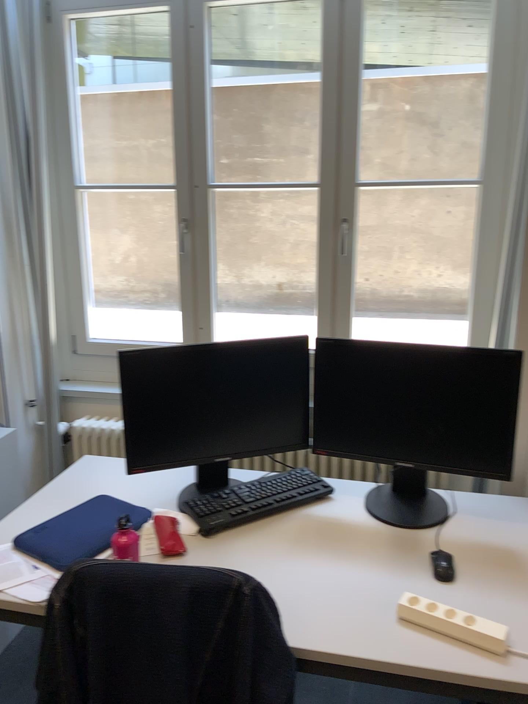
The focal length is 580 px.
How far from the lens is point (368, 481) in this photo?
2.29m

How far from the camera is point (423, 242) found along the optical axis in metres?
4.19

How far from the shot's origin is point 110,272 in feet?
15.7

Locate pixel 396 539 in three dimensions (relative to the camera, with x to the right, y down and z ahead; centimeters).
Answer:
(37, 54, 161)

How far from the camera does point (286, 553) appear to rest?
1537 millimetres

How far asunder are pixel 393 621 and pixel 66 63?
2479mm

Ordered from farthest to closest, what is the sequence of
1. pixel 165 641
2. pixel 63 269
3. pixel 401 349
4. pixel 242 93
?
pixel 242 93 → pixel 63 269 → pixel 401 349 → pixel 165 641

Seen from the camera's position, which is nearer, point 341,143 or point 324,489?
point 324,489

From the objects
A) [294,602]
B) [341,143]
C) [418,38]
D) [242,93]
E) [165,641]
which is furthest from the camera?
[242,93]

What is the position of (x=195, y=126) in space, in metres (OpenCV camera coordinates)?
(-0.28, -0.91, 2.44)

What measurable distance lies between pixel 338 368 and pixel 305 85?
2.98 m

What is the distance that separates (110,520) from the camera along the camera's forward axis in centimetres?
165

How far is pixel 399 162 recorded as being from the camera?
160 inches

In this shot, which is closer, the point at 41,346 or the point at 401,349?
the point at 401,349

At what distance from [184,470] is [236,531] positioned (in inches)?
19.4

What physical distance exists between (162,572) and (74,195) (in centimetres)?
205

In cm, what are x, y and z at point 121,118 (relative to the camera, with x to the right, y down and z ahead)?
(-108, -173, 447)

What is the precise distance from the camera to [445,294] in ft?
13.8

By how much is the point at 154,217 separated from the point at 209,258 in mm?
2494

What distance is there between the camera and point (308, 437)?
178 cm

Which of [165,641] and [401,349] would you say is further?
[401,349]

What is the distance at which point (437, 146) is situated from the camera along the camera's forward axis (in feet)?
13.2

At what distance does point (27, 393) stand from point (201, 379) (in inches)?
46.9
